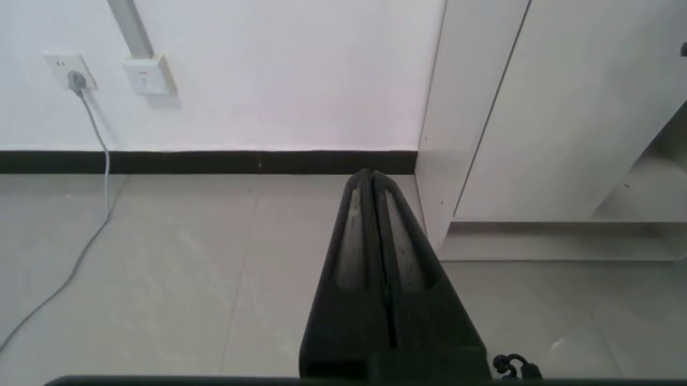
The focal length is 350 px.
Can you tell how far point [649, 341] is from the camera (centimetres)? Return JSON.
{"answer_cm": 58.0}
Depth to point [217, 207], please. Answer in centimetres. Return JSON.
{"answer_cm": 74.3}
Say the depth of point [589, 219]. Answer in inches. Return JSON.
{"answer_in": 22.6}
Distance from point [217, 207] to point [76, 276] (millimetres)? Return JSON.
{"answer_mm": 276}
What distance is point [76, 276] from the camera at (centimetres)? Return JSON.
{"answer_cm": 63.7}
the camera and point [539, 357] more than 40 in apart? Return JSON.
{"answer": false}
